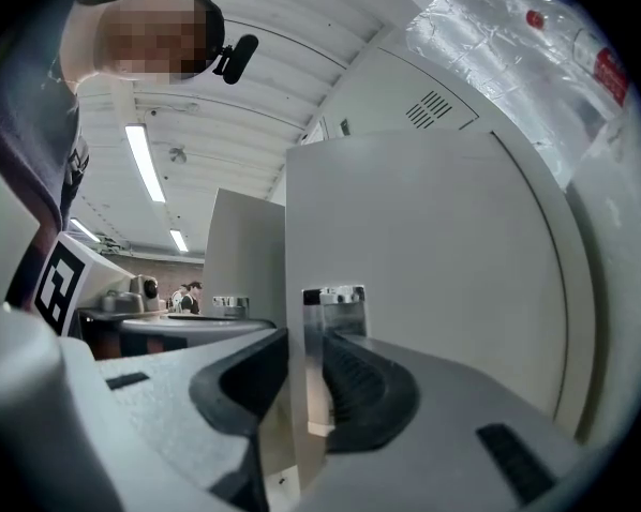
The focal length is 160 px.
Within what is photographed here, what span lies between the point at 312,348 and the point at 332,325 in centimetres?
2.3

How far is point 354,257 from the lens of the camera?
109 mm

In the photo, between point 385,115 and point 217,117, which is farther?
point 217,117

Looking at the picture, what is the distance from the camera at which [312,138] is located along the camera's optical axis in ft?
1.701

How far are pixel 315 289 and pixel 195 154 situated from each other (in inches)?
90.82

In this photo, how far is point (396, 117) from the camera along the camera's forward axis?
23.0cm

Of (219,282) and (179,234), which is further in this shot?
(179,234)

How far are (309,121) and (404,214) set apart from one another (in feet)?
6.071

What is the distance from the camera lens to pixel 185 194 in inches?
77.46

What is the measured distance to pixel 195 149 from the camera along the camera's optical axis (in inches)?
53.14

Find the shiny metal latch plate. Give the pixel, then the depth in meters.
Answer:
(333, 298), 0.106 meters

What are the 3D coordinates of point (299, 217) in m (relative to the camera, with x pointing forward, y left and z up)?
(0.124, 0.016, 0.030)

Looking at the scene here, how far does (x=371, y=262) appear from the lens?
106 millimetres

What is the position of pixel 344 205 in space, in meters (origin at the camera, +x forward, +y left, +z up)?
(0.118, -0.018, 0.038)

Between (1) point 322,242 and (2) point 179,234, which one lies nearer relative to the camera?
(1) point 322,242

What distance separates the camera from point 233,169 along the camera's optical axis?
5.871 ft

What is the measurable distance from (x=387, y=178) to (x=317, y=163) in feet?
0.198

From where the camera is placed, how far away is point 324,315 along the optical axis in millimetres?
106
